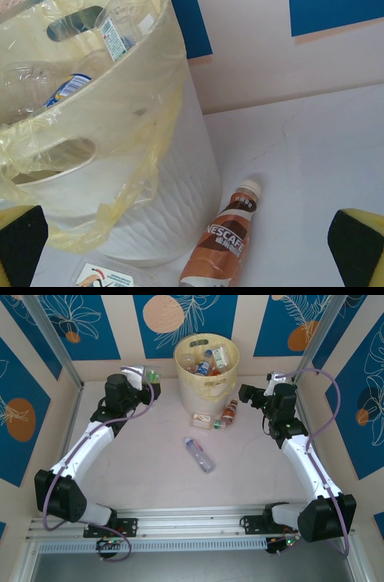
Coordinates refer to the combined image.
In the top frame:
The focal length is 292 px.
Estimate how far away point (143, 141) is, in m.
0.23
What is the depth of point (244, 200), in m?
0.39
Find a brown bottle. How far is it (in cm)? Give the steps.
Location: (222, 246)
Edges: (204, 231), (246, 249)
Apparent size = √((246 - 204)² + (249 - 231)²) = 46 px
True size ≈ 5.2 cm
Depth = focal length × true size / apparent size = 292 × 5.2 / 46 = 33.0 cm
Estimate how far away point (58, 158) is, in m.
0.21
